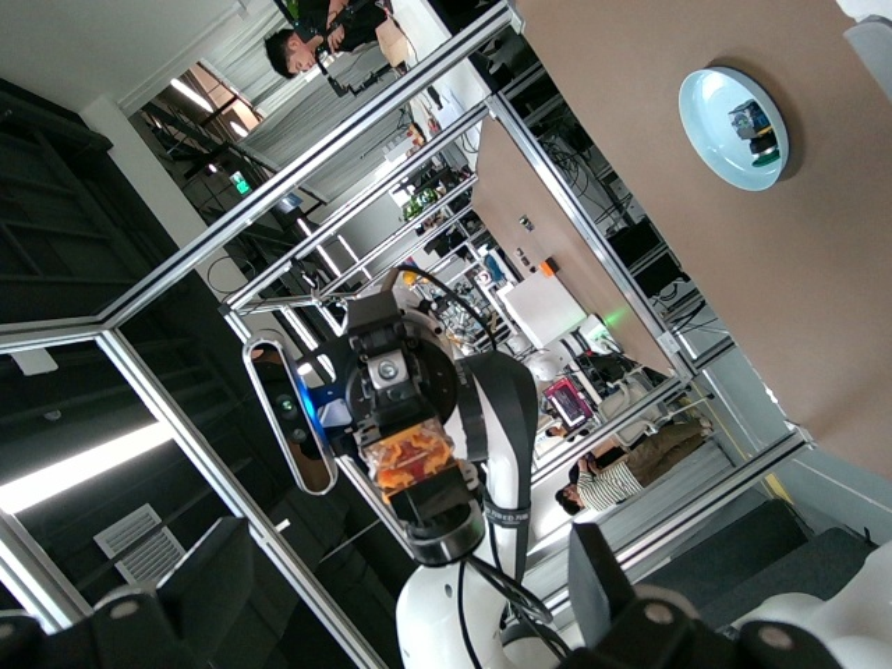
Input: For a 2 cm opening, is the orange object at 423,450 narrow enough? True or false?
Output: false
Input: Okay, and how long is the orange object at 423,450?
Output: approximately 6 cm
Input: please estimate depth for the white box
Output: approximately 271 cm
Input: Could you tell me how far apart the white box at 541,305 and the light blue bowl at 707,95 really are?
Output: approximately 200 cm
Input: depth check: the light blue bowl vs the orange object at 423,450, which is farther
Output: the light blue bowl
